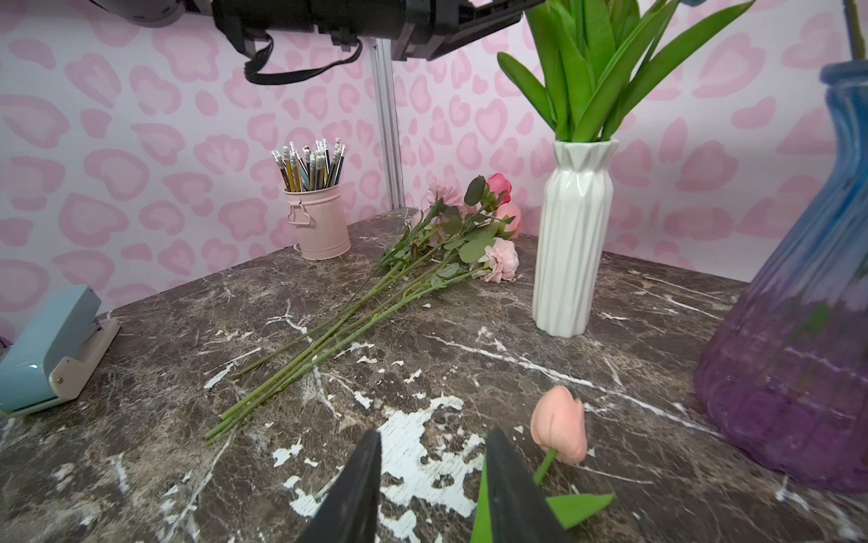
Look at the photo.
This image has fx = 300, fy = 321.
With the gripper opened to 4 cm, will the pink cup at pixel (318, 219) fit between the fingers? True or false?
False.
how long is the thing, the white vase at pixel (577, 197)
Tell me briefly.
I'd guess 17.8 cm.
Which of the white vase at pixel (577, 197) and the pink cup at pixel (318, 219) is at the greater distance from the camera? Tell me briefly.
That would be the pink cup.
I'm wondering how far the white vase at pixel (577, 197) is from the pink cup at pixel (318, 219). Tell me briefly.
Approximately 40.7 cm.
